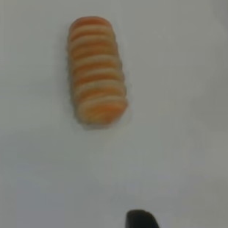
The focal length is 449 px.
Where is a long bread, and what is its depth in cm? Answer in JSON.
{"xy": [97, 70], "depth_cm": 52.3}
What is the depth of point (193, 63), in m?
0.584
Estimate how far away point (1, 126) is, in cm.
53.0
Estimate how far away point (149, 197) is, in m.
0.502
